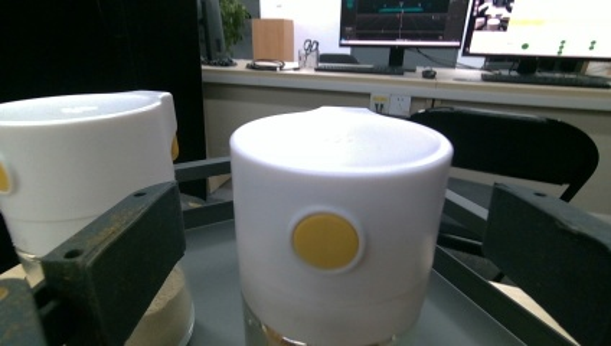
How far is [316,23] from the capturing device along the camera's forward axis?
348.6 centimetres

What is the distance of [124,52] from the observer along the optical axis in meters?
1.293

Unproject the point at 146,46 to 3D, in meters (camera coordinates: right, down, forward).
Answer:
(-0.656, -0.521, 1.289)

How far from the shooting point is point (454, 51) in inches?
65.46

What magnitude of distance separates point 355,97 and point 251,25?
9.218 feet

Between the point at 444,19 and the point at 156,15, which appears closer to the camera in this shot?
the point at 156,15

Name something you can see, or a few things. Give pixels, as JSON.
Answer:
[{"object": "round yellow button", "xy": [339, 238]}]

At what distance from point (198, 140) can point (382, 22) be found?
109.6 centimetres

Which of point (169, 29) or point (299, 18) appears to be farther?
point (299, 18)

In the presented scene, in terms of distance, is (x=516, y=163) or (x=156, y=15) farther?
(x=156, y=15)

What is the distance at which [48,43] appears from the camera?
113.5cm

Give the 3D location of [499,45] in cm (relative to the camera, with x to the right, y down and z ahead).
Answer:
(88.1, -57.8, 141.2)

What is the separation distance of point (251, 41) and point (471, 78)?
3095 mm

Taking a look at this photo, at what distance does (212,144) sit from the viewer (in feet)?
5.932

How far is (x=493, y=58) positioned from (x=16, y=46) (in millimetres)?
1893

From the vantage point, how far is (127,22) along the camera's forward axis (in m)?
1.257

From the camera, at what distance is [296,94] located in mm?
1527

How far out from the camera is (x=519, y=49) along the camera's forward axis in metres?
1.384
